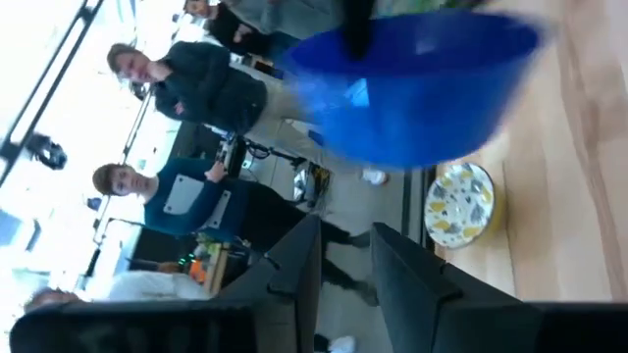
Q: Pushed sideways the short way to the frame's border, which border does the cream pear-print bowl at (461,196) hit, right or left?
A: right
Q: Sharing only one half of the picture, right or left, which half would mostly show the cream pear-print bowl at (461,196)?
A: right
